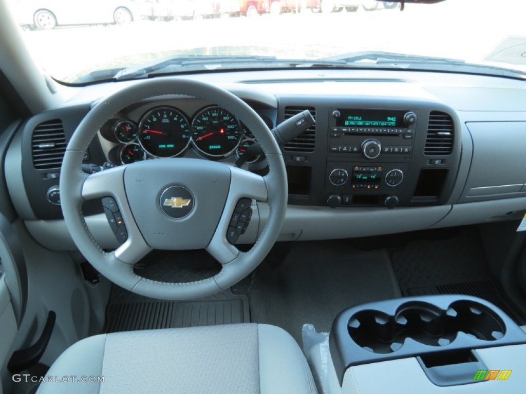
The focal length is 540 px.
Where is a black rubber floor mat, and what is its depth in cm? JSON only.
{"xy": [173, 311], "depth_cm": 150.9}
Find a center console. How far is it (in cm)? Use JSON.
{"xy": [375, 154], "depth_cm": 118.5}
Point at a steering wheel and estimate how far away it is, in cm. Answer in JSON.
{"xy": [157, 189], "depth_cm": 94.7}
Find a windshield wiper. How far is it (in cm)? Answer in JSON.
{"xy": [217, 64], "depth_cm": 135.3}
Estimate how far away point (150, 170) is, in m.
0.946
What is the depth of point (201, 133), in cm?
114.0
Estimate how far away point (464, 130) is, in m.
1.252
